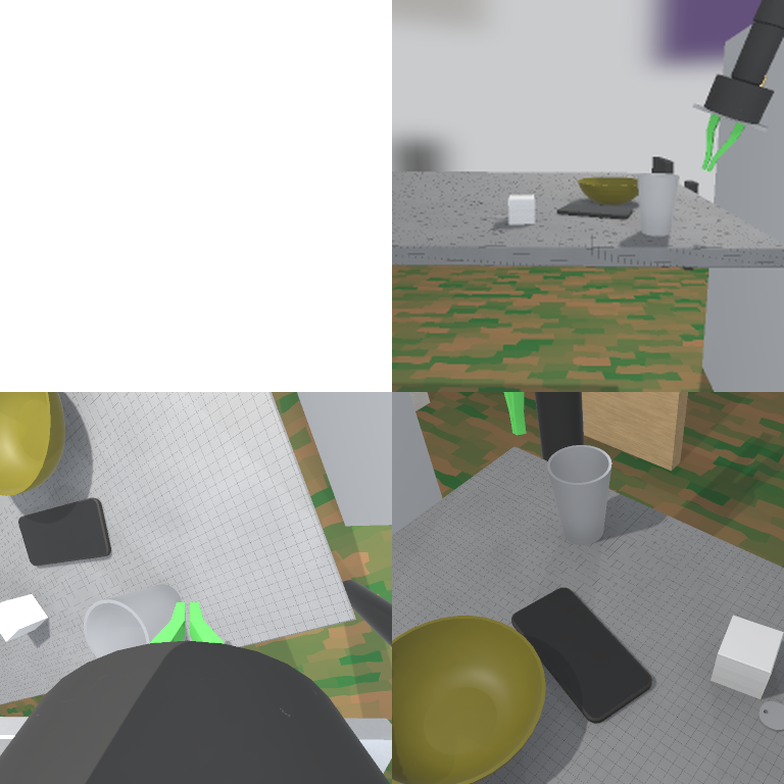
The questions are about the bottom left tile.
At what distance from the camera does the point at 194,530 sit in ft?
0.771

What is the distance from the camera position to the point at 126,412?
8.88 inches

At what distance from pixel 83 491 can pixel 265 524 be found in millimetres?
221

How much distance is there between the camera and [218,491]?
21.8cm

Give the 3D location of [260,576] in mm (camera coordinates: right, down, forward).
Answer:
(66, -12, 226)

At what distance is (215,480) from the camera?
21.6cm

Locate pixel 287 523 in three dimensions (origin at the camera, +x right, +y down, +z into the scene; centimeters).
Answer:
(8.5, -6.1, 20.6)

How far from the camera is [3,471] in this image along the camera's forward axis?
10.54 inches

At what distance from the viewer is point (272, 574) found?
221 mm

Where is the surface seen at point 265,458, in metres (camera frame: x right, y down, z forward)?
(0.063, -0.117, 0.198)

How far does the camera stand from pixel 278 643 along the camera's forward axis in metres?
1.162

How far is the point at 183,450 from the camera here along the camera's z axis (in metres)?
0.218

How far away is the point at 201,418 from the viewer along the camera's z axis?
20.6 centimetres

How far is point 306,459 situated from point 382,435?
0.496 m

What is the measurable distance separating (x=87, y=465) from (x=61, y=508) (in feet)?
0.206

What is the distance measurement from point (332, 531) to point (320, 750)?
112.9 cm
